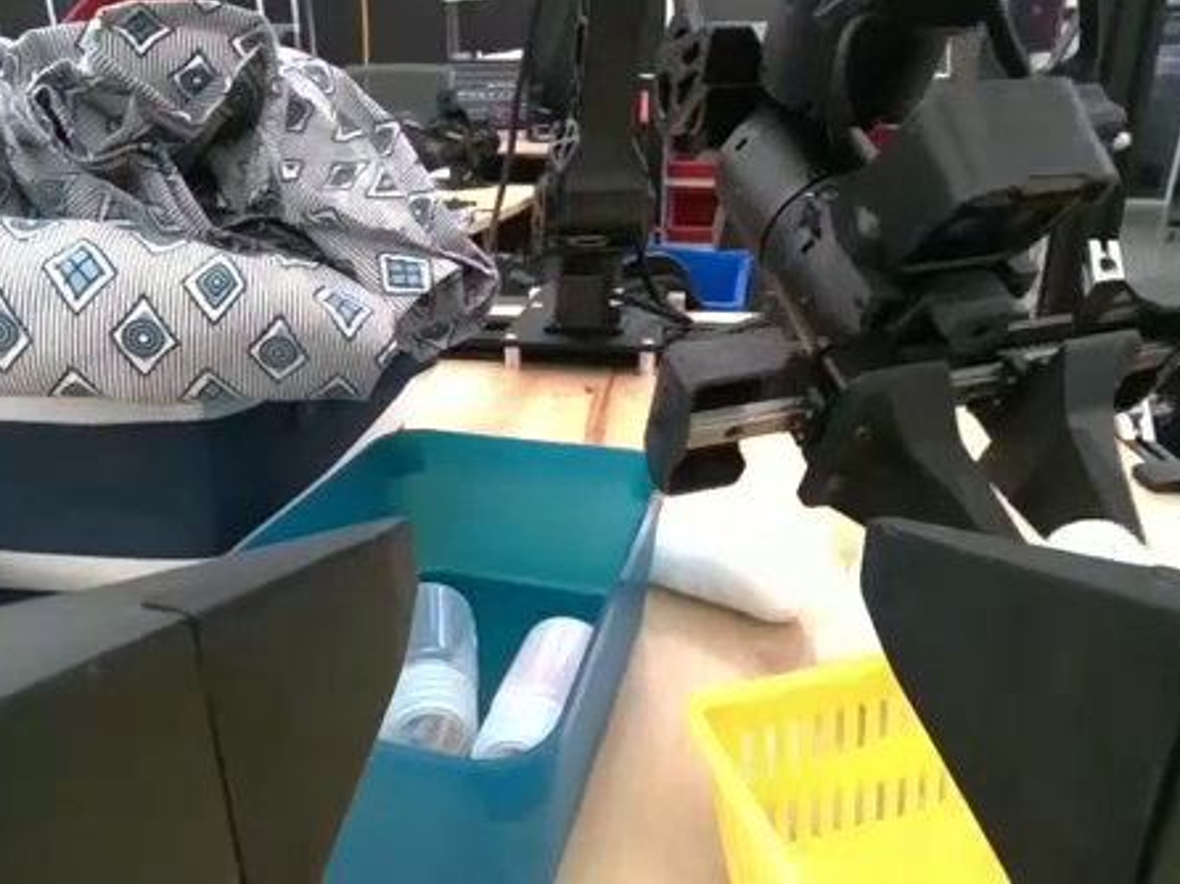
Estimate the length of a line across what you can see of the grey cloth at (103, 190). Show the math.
Physical size ≈ 13.1 cm
Opposite edges: (97, 396), (110, 7)
Size in pixels = √((110 − 97)² + (396 − 7)²) = 389 px
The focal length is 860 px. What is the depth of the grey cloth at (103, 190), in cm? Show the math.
Depth = focal length × physical size ÷ size in pixels = 860 × 13.1 ÷ 389 = 29.0 cm
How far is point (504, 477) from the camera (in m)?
0.373
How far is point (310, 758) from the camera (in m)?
0.081
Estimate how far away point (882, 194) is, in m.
0.251
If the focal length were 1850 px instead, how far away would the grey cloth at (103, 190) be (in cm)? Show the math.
Depth = focal length × physical size ÷ size in pixels = 1850 × 13.1 ÷ 389 = 62.3 cm
